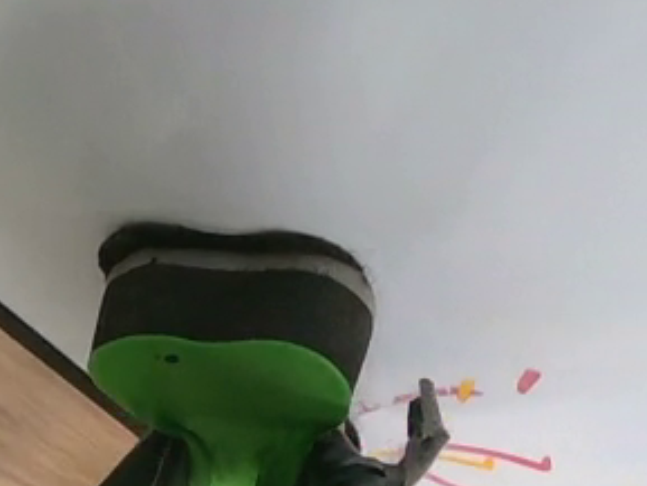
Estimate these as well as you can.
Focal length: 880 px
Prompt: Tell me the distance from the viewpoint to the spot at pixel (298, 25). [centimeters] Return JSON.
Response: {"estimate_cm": 9.1}

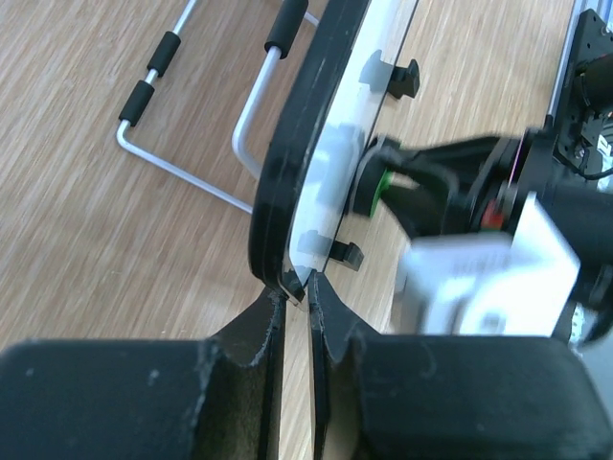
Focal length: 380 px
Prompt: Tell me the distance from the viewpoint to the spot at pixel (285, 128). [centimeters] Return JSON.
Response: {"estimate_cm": 8.6}

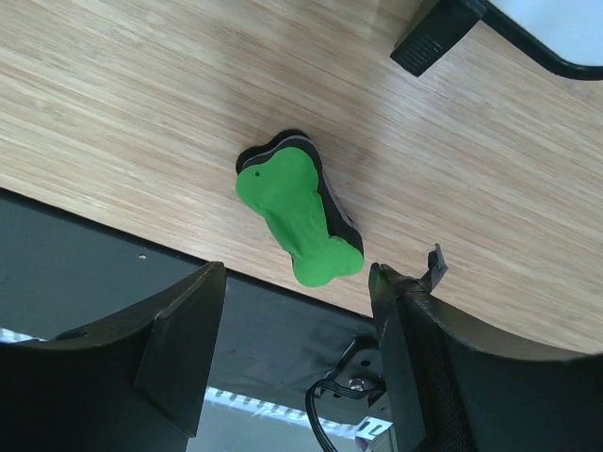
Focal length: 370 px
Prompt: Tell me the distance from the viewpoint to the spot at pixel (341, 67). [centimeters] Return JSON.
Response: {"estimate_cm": 14.7}

